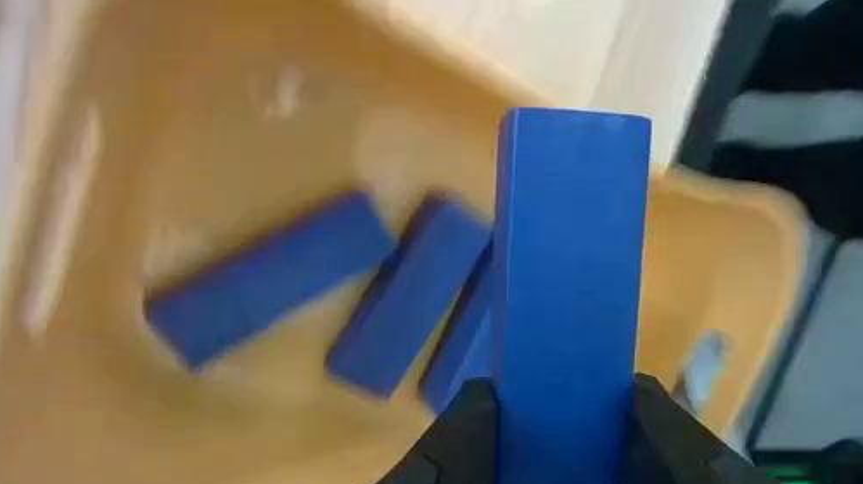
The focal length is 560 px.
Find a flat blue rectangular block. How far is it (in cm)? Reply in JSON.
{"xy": [571, 308], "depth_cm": 8.8}
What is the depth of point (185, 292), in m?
0.167
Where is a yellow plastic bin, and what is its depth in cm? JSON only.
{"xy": [92, 412], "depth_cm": 14.9}
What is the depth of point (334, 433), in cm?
20.6
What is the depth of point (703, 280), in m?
0.210
